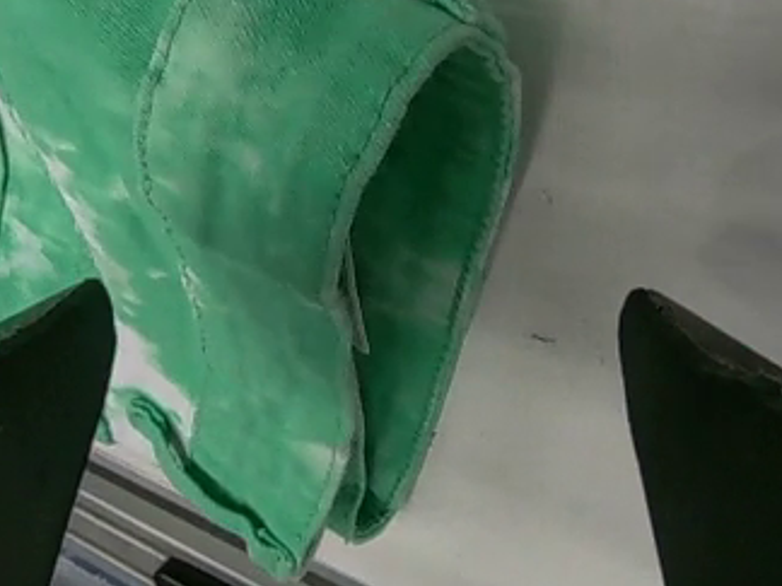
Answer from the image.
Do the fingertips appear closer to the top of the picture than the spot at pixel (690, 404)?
Yes.
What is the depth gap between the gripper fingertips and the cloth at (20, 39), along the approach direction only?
About 4.6 cm, forward only.
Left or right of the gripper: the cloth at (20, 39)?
Left.
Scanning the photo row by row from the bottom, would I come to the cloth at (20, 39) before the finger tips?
No.
